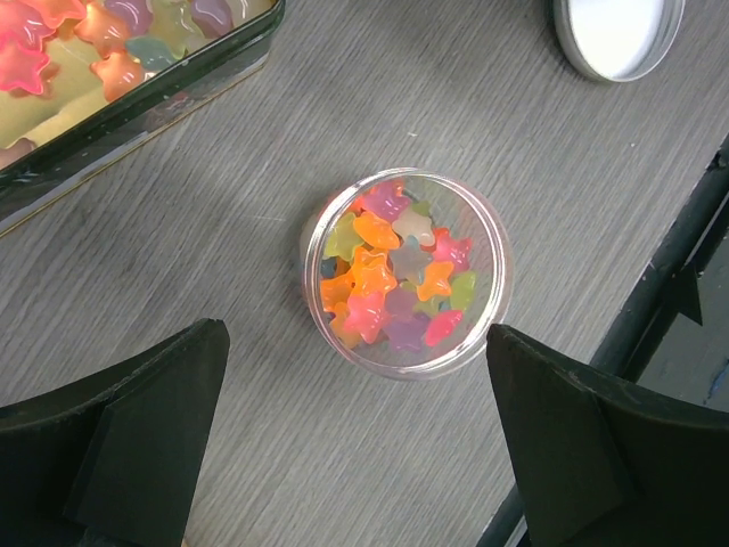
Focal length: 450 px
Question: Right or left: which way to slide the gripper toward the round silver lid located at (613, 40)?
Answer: Right.

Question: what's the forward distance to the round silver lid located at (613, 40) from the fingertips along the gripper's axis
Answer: Around 18 centimetres.

